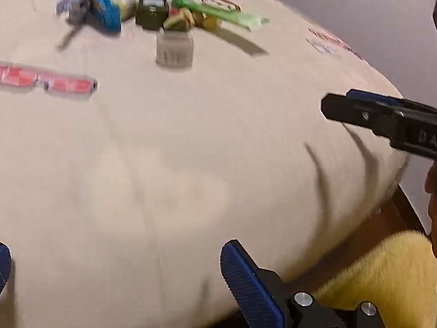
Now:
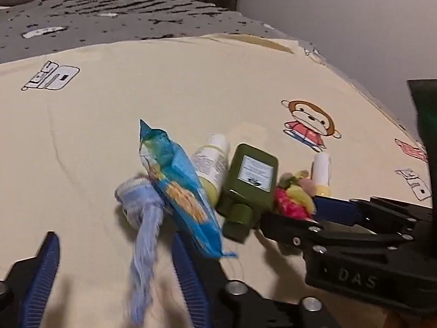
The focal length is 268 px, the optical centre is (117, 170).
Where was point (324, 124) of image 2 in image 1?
[230, 7]
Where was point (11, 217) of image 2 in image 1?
[6, 28]
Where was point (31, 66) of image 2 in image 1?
out of view
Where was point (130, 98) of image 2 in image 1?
out of view
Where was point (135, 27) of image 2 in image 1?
out of view
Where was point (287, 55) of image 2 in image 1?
out of view
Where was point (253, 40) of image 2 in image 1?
out of view
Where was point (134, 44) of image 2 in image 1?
out of view
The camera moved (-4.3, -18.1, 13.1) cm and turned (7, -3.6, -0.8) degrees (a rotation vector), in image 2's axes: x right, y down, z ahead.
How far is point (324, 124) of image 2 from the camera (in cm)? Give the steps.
Same point in image 1: (230, 7)
Lens distortion: too large to triangulate
Depth by eye: about 27.6 cm
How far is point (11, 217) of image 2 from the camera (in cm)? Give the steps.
Same point in image 1: (6, 28)
Lens distortion: too large to triangulate
Depth by eye: about 18.3 cm
